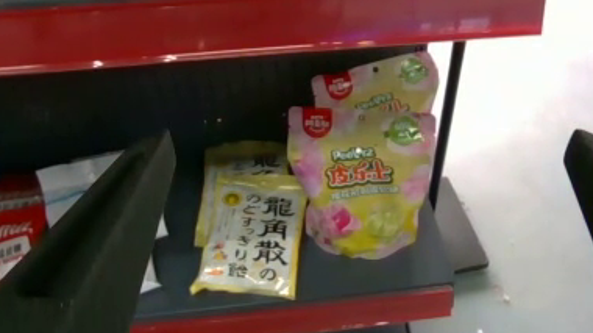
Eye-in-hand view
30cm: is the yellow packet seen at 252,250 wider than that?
nope

